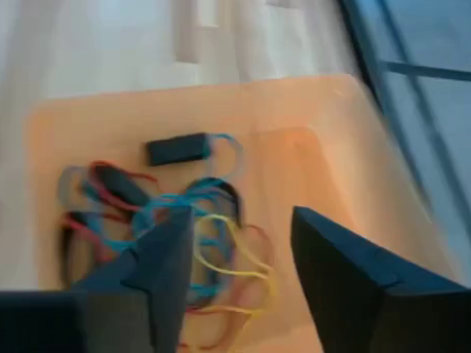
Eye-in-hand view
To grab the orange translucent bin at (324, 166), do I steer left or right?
right

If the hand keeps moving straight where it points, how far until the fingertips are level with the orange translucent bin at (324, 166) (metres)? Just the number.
0.198

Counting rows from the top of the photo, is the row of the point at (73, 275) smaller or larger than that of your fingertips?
larger

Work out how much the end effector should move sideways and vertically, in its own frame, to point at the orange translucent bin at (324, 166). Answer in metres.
right by 0.090 / down by 0.054

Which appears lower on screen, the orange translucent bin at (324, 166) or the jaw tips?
the jaw tips

